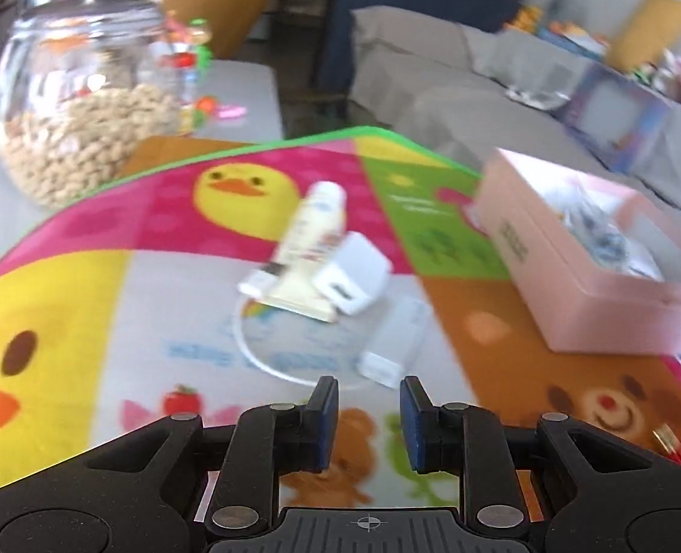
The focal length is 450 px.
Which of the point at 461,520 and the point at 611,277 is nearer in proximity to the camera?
the point at 461,520

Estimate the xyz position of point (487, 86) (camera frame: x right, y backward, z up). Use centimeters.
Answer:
(54.2, -150.6, 71.3)

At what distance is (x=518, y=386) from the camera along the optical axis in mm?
249

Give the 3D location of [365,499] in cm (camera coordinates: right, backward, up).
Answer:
(1.0, -17.6, -9.6)

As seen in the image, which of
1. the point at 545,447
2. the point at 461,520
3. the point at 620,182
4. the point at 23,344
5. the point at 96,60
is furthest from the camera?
the point at 620,182

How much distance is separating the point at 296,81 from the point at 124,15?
2.323 meters

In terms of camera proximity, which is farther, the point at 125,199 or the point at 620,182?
the point at 620,182

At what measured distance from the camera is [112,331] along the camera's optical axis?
21.6 centimetres

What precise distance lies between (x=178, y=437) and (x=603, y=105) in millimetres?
1562

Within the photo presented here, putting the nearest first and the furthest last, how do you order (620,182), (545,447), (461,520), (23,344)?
(461,520)
(545,447)
(23,344)
(620,182)

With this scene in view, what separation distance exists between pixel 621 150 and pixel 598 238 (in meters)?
1.020

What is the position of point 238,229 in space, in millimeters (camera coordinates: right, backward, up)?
(-74, -316, 34)

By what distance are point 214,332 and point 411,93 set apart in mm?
1287

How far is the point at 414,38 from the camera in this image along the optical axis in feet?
6.100

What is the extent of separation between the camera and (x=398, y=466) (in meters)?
0.193

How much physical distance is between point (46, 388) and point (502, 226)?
0.353 meters

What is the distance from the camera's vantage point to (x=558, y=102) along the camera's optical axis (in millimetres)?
1391

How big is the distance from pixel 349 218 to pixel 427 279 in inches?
3.56

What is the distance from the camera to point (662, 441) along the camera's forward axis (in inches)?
8.50

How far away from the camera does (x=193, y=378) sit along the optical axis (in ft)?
0.676

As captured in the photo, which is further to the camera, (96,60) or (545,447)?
(96,60)

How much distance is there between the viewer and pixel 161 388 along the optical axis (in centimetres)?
19.6

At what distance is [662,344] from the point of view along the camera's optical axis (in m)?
0.289
